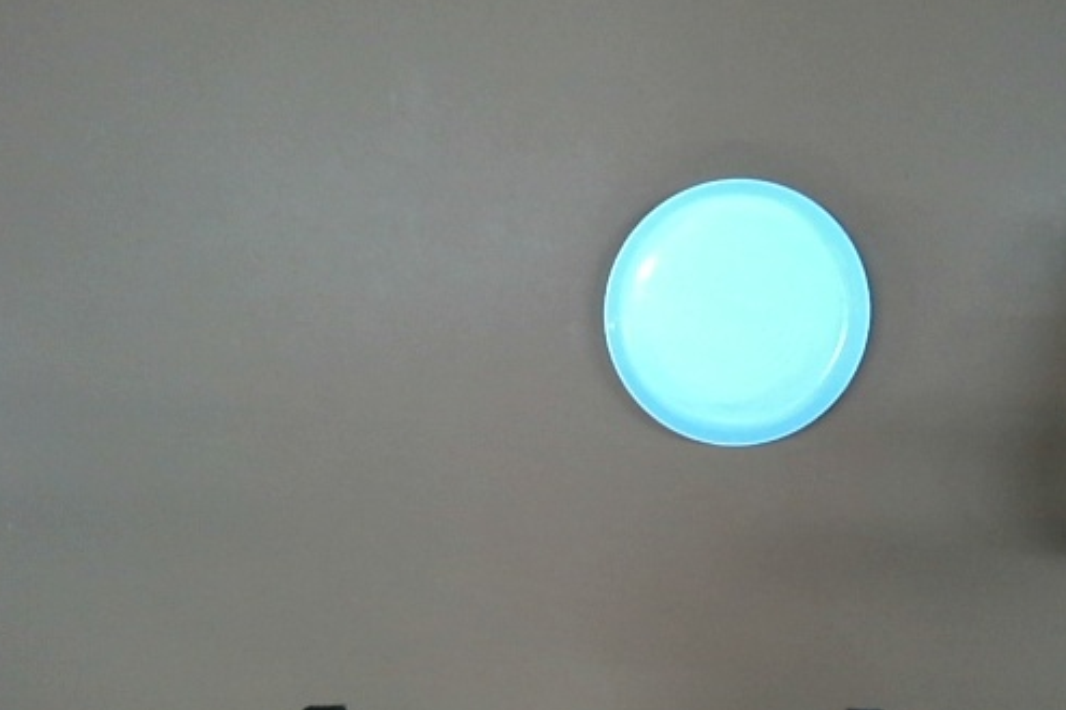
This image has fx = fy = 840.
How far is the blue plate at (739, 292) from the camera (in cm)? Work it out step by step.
Actual span: about 18.5 cm
Edge pixels: (678, 430), (797, 192)
Span in the image = sqrt((797 - 678)^2 + (430 - 192)^2) = 266 px
Depth = focal length * actual span / span in the image = 840 * 18.5 / 266 = 58.4 cm
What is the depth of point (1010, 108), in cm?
57.1
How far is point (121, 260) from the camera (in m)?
0.63
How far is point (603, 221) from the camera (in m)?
0.60
